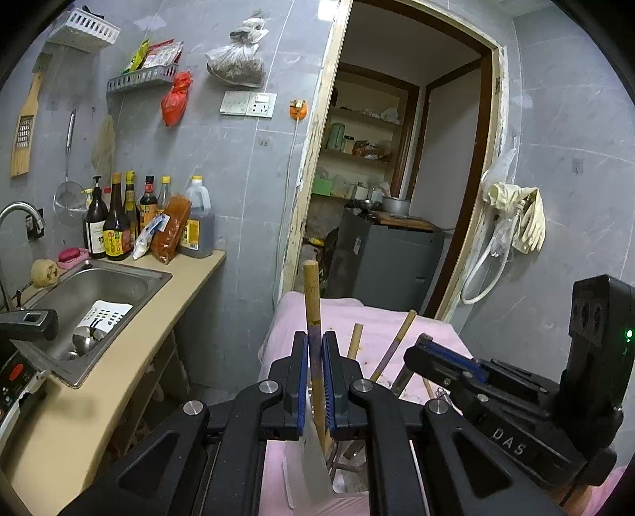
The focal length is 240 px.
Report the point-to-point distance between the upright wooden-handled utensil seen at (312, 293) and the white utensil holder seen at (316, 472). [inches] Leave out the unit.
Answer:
5.0
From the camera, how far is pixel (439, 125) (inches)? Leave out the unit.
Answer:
52.8
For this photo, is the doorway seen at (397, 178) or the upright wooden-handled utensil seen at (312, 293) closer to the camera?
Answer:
upright wooden-handled utensil
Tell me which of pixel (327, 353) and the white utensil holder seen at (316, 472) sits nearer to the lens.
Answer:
pixel (327, 353)
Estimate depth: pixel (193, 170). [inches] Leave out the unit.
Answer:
26.8
